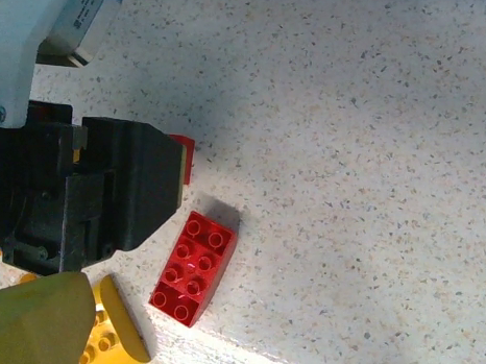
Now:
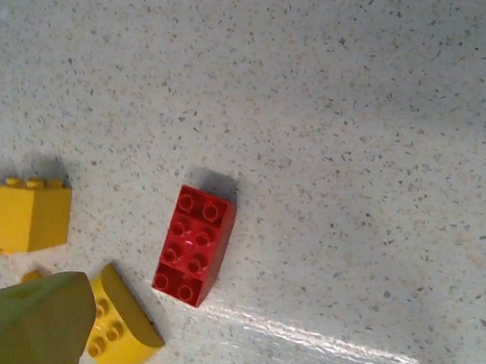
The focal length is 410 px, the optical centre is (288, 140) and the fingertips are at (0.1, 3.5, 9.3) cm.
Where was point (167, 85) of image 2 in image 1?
[187, 115]
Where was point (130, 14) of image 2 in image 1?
[162, 45]
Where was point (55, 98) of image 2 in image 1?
[79, 112]
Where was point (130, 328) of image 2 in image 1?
[121, 340]
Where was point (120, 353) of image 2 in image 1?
[108, 363]
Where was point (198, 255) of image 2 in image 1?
[198, 278]
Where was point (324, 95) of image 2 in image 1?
[332, 146]
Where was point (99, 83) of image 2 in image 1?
[123, 104]
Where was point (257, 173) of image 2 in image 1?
[261, 208]
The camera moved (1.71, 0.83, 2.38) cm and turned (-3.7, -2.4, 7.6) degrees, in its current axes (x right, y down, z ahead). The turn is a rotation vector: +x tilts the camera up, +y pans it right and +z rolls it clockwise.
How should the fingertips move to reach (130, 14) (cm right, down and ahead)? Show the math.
In image 1: (162, 45)
Lens distortion: small
Corrected for the turn = (162, 45) rotated by (3.7, 2.4, -7.6) degrees = (166, 35)
Parallax in x = 166 - 130 = 36 px
Pixels from centre = 166 - 288 = -122 px
Depth = (focal length * move right - pixels from centre * move ahead) / parallax = (410 * 1.71 - (-122) * 2.38) / 36 = (701.1 - (-290.36)) / 36 = 991.46 / 36 = 27.5 cm
Right of the camera ≈ -10.7 cm
Down from the camera ≈ -8.6 cm
Offset = (right, down, depth) - fingertips = (-10.7, -8.6, 27.5) - (0.1, 3.5, 9.3) = (-10.8, -12.1, 18.2) cm
If I closed now, would that point be between the fingertips? no
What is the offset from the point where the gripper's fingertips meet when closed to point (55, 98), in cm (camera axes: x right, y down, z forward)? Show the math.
In image 1: (79, 112)
Lens distortion: small
Corrected for the turn = (79, 112) rotated by (3.7, 2.4, -7.6) degrees = (96, 113)
Parallax in x = 96 - 55 = 41 px
Pixels from centre = 96 - 288 = -192 px
Depth = (focal length * move right - pixels from centre * move ahead) / parallax = (410 * 1.71 - (-192) * 2.38) / 41 = (701.1 - (-456.96)) / 41 = 1158.06 / 41 = 28.2 cm
Right of the camera ≈ -16.1 cm
Down from the camera ≈ -3.0 cm
Offset = (right, down, depth) - fingertips = (-16.1, -3.0, 28.2) - (0.1, 3.5, 9.3) = (-16.2, -6.5, 18.9) cm
If I closed now, would that point be between the fingertips? no
